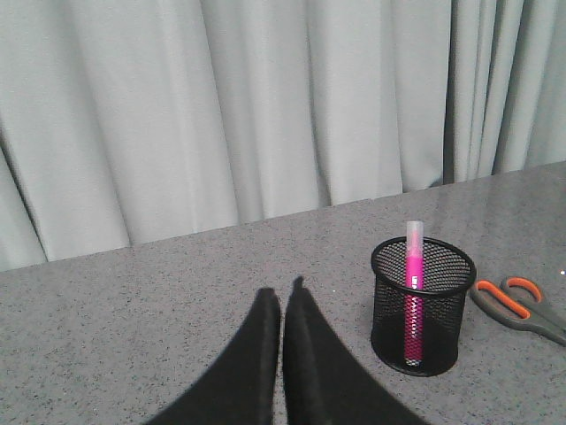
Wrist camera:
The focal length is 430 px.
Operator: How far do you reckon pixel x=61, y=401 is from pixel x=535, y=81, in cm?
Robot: The estimated distance from pixel x=535, y=81 to pixel x=61, y=401 is 81.3 cm.
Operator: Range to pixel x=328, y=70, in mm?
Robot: From the viewpoint of this photo, pixel x=328, y=70 is 619 mm away.
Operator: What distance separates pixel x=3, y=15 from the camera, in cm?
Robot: Pixel x=3, y=15 sits 44.9 cm from the camera.
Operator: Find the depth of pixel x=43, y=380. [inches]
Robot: The estimated depth of pixel x=43, y=380 from the camera is 16.1 in.
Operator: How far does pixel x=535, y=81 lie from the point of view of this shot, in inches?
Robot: Along the camera's viewing axis, pixel x=535, y=81 is 29.5 in out.
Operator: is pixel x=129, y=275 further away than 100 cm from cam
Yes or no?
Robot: No
